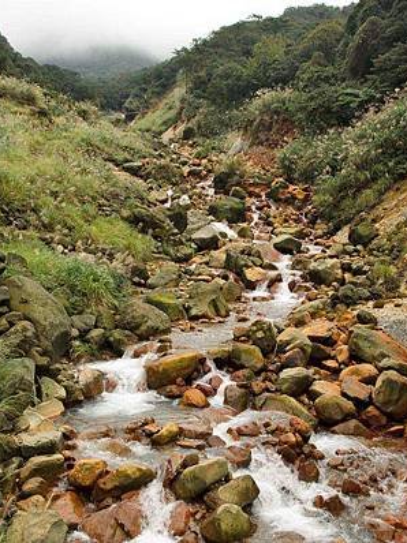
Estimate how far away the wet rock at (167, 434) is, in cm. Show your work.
Opposite edges: (154, 445), (177, 424)
True size ≈ 34.5 cm
Apparent size = √((177 − 154)² + (445 − 424)²) = 31 px
Focal length ≈ 520 px
Depth = focal length × true size / apparent size = 520 × 34.5 / 31 = 578.7 cm
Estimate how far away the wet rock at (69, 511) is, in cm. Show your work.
Opposite edges: (55, 495), (81, 521)
True size ≈ 32.4 cm
Apparent size = √((81 − 55)² + (521 − 495)²) = 37 px
Depth = focal length × true size / apparent size = 520 × 32.4 / 37 = 455.4 cm
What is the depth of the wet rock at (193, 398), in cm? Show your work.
Opposite edges: (180, 401), (209, 401)
True size ≈ 36.1 cm
Apparent size = 209 − 180 = 29 px
Depth = focal length × true size / apparent size = 520 × 36.1 / 29 = 647.3 cm
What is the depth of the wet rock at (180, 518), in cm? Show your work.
Opposite edges: (185, 503), (175, 536)
True size ≈ 29.9 cm
Apparent size = √((185 − 175)² + (536 − 503)²) = 34 px
Depth = focal length × true size / apparent size = 520 × 29.9 / 34 = 457.3 cm
